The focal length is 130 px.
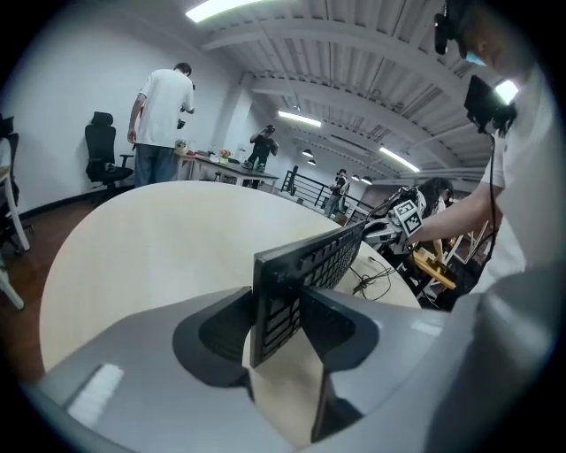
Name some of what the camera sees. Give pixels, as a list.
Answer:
- keyboard (297,275)

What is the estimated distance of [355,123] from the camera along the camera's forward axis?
8.724 ft

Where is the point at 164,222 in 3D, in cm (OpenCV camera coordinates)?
(-25.6, -0.5, 24.1)

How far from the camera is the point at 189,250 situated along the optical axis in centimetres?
20.9

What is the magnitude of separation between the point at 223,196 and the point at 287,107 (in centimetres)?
436.4

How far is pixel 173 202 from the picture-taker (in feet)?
1.07

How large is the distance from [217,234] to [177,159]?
1847 mm

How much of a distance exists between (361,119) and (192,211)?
3800 millimetres

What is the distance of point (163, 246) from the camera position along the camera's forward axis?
7.44 inches

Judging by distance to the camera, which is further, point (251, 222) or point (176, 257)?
point (251, 222)

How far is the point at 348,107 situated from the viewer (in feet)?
5.94

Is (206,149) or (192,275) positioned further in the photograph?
(206,149)

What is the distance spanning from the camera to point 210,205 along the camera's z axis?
39.4 centimetres

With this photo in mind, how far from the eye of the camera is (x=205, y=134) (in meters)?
2.21

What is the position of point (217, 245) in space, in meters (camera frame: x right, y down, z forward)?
(-0.126, 0.041, 0.252)

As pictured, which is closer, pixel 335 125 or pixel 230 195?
pixel 230 195

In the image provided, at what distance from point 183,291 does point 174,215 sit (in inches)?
8.52

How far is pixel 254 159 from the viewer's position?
2302 millimetres
